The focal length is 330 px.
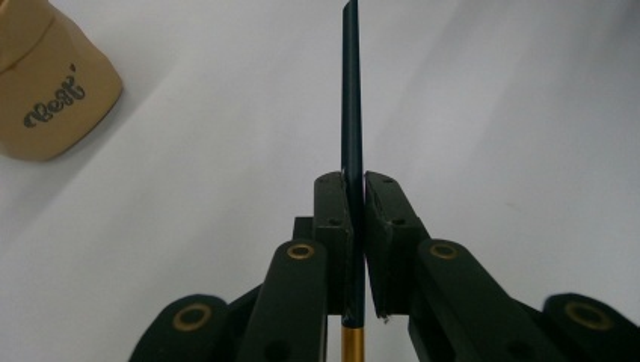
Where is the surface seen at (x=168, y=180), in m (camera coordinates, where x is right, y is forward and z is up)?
(-0.089, 0.191, 0.001)

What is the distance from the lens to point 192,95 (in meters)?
0.210

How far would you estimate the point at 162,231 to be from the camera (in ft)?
0.596

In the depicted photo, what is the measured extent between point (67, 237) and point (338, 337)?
0.525ft

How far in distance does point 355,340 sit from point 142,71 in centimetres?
21.7

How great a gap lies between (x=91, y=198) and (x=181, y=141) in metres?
0.061

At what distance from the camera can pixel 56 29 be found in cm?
16.2

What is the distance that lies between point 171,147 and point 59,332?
11.2 cm

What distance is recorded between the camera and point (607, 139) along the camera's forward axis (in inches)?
7.36

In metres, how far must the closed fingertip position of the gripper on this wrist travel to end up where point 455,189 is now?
0.095

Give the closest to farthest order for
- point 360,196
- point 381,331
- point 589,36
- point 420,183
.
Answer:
point 360,196
point 381,331
point 420,183
point 589,36

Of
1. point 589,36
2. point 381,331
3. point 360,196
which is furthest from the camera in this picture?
point 589,36

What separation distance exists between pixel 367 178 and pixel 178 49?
190mm

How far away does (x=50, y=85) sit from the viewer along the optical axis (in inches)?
6.51

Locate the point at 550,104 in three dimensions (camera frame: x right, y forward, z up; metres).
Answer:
(0.139, 0.196, 0.046)

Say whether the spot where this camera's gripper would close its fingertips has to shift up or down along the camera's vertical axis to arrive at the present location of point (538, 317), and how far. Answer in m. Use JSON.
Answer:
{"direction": "down", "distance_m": 0.018}

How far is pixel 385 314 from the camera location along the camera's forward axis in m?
0.082

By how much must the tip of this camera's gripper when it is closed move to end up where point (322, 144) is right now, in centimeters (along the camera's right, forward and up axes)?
(-0.8, 8.1, 2.9)

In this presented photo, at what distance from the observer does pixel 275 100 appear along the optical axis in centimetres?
20.6

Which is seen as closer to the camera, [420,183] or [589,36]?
[420,183]

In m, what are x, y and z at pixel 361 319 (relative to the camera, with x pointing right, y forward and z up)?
(0.011, 0.088, -0.037)

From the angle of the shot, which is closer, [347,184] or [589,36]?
[347,184]

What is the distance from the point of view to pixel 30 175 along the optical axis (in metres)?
0.197

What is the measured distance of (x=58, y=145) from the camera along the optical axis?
188 mm

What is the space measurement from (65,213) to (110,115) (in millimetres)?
66

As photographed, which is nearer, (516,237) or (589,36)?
(516,237)

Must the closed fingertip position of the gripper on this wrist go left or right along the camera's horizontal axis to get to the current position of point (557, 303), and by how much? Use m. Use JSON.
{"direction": "right", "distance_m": 0.033}
